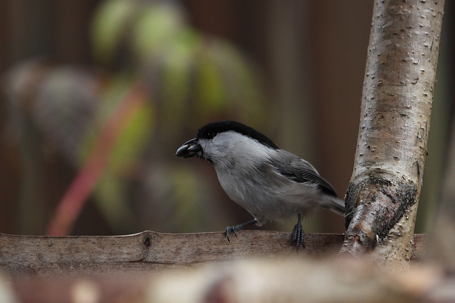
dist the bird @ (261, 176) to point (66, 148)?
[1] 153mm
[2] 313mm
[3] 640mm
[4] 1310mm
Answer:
1
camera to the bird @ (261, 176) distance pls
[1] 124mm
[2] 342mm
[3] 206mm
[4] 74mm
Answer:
2
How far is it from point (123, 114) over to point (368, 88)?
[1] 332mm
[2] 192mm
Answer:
2
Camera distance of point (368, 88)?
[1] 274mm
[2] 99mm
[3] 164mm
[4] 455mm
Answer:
1
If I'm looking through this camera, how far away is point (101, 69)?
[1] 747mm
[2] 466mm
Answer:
2
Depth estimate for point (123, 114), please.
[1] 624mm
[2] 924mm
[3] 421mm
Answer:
3
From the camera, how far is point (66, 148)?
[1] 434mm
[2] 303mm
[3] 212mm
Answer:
1
